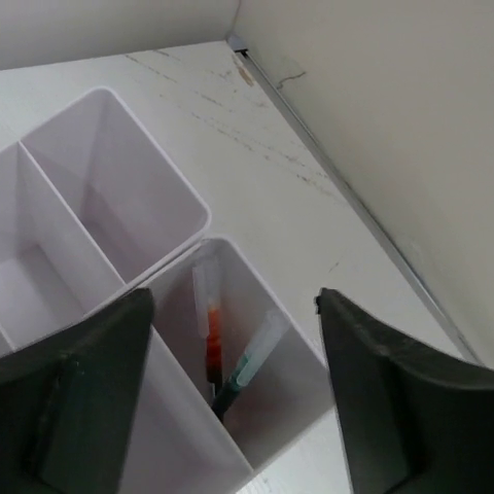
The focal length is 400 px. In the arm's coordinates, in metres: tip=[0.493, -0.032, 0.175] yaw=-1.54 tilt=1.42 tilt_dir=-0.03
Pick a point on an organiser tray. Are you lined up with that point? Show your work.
Organiser tray: at (169, 221)
Where the gripper would land, going straight down: (157, 381)
Gap right in the image ≈ -0.019 m, ignoring height (the point only appears right of the landing spot because of the viewpoint)
Gap up in the image ≈ 0.064 m
Image right, in the arm's axes = (cos(yaw), sin(yaw)) = (cos(-1.54), sin(-1.54)) = (0.031, -1.000)
Image up, in the arm's axes = (-sin(yaw), cos(yaw)) = (1.000, 0.031)
Move = gap right × image right + gap up × image up = -0.019 × (0.031, -1.000) + 0.064 × (1.000, 0.031) = (0.063, 0.021) m
New position = tip + move = (0.493, -0.032) + (0.063, 0.021) = (0.556, -0.011) m
Distance to move = √(0.063² + 0.021²) = 0.066 m
Lined up (within 0.02 m)? 0.066 ≥ 0.02, so no
